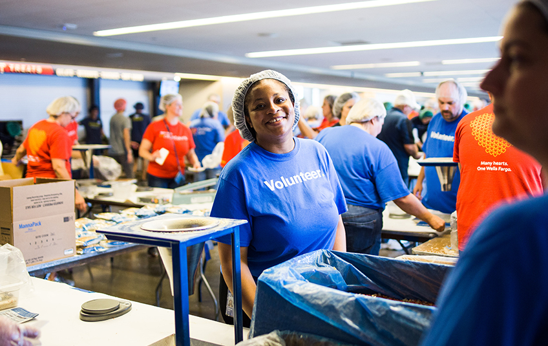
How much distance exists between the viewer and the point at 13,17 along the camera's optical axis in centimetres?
624

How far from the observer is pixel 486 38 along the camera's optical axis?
26.7 ft

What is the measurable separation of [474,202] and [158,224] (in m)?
1.63

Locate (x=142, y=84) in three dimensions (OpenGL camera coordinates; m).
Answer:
(-4.30, 2.89, -14.55)

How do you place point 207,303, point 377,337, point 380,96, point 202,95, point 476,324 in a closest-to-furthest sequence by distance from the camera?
point 476,324
point 377,337
point 207,303
point 202,95
point 380,96

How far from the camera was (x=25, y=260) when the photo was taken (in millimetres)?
2219

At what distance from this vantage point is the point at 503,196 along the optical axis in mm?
2066

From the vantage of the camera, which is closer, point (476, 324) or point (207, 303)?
point (476, 324)

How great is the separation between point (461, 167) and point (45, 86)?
468 inches

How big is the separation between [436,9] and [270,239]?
5428mm

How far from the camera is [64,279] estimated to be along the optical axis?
4.45 meters

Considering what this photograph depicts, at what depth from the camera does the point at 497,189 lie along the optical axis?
208cm

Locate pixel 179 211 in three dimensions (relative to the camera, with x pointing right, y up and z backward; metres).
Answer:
(-0.75, -0.31, -3.53)

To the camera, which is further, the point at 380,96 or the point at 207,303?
the point at 380,96

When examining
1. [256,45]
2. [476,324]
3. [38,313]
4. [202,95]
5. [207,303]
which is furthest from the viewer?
[202,95]

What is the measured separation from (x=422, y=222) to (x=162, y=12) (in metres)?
4.49

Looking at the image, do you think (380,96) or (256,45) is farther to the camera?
(380,96)

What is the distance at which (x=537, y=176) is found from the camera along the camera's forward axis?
6.71ft

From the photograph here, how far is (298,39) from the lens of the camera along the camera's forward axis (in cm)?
810

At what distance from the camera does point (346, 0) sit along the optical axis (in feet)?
17.6

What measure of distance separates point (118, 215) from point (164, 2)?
10.3ft

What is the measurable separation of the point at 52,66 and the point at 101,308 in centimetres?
1143

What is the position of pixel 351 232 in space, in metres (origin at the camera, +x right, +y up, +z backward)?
(0.47, -0.37, -2.74)
